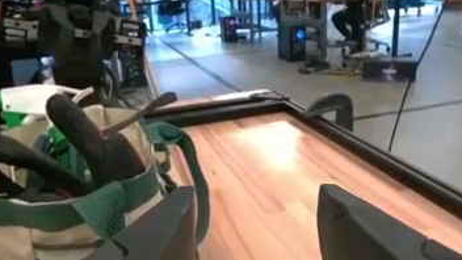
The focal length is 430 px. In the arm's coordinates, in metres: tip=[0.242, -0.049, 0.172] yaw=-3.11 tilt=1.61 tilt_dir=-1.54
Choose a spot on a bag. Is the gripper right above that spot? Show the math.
Bag: pixel (15, 240)
Where the gripper would land: below the image
Gap right in the image ≈ -0.123 m
Gap up in the image ≈ 0.097 m
Image right, in the arm's axes = (cos(yaw), sin(yaw)) = (cos(-3.11), sin(-3.11)) = (-1.000, -0.032)
Image up, in the arm's axes = (-sin(yaw), cos(yaw)) = (0.032, -1.000)
Move = gap right * image right + gap up * image up = -0.123 * (-1.000, -0.032) + 0.097 * (0.032, -1.000) = (0.126, -0.093) m
Goal = tip + move = (0.242, -0.049) + (0.126, -0.093) = (0.368, -0.142) m
Distance to move = sqrt(0.126^2 + (-0.093)^2) = 0.157 m
Lined up (within 0.02 m)? 0.157 >= 0.02, so no
